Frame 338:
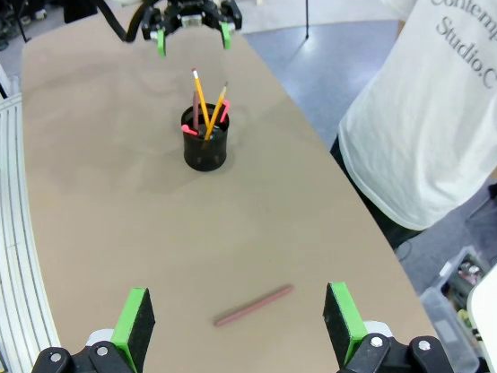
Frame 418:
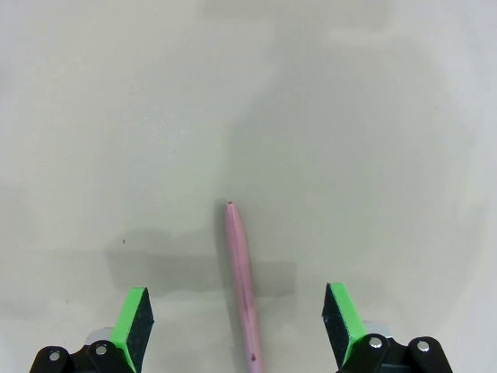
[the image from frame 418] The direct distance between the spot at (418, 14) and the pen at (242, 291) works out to 16.1 cm.
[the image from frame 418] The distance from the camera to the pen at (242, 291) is 16.0 cm.
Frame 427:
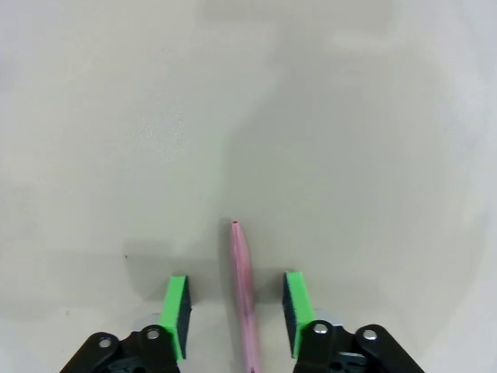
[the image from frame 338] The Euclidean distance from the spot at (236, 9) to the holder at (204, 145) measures 22.9 cm.
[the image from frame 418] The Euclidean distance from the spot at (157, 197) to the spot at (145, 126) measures 3.3 cm.
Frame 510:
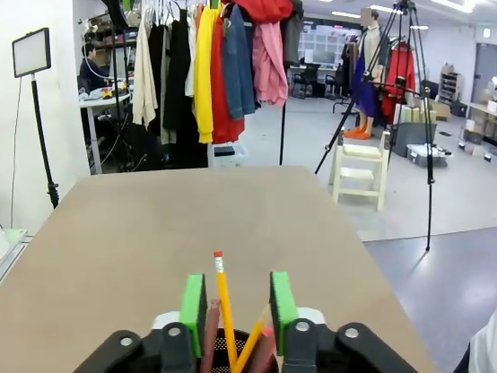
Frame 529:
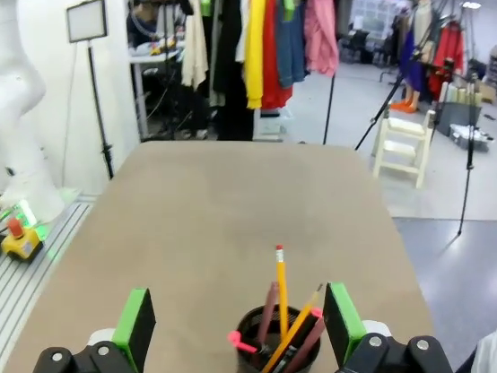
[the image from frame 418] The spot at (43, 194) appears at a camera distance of 13.9 cm.
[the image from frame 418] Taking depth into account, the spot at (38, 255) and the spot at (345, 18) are 19.2 cm apart.
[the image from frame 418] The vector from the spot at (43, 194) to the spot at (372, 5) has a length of 17.5 cm.
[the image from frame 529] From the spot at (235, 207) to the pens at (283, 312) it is 33.9 cm.
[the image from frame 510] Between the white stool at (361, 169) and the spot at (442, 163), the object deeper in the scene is the spot at (442, 163).
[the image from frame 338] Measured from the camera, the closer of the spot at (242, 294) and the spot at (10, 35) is the spot at (242, 294).
